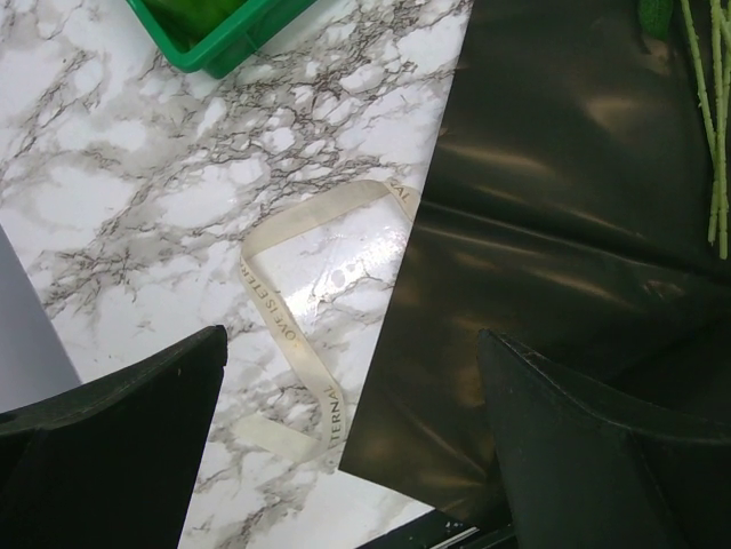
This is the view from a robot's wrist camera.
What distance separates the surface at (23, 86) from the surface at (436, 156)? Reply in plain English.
Roughly 417 mm in a straight line.
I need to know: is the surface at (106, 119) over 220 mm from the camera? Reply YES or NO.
YES
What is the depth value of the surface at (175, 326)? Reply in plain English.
The surface at (175, 326) sits about 424 mm away.
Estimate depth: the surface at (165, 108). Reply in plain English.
It's roughly 424 mm from the lens.
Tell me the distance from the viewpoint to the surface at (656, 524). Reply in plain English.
Estimated at 62 mm.
